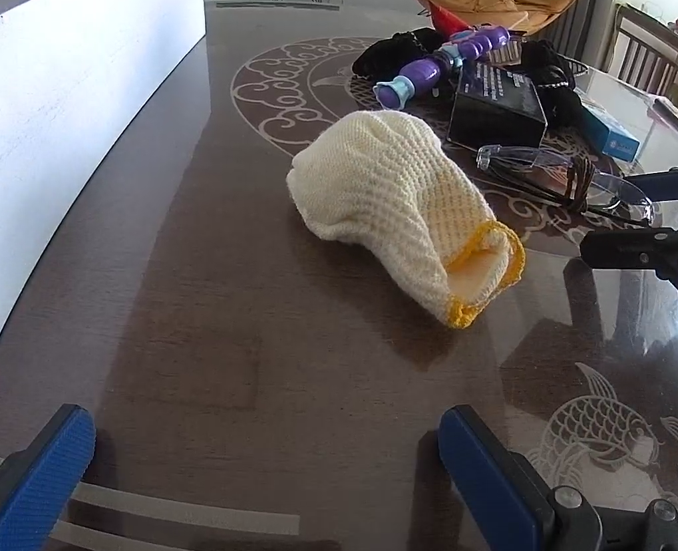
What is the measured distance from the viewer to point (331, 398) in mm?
116

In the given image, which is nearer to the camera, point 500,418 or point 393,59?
point 500,418

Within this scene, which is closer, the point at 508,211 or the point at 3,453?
the point at 3,453

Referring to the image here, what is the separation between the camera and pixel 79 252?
0.139 m

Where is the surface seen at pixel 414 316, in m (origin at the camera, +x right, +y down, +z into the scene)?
(0.027, 0.014, 0.141)

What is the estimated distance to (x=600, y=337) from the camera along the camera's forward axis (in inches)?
5.83

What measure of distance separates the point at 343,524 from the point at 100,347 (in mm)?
92

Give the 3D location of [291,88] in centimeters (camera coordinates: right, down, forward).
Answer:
(-2.8, -12.8, 25.8)

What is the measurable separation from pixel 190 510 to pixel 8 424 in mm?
65

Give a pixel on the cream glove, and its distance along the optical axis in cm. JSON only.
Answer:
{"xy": [396, 209], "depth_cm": 13.3}

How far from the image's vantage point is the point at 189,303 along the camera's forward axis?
13.1 cm

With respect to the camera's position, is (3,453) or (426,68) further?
(426,68)

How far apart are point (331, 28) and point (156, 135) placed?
28.6cm

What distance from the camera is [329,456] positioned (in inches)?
4.11

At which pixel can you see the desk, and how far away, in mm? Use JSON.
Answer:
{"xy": [175, 335], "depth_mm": 123}

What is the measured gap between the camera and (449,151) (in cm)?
22.4

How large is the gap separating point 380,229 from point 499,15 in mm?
1890

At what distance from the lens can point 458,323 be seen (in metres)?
0.125

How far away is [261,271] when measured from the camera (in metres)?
0.145
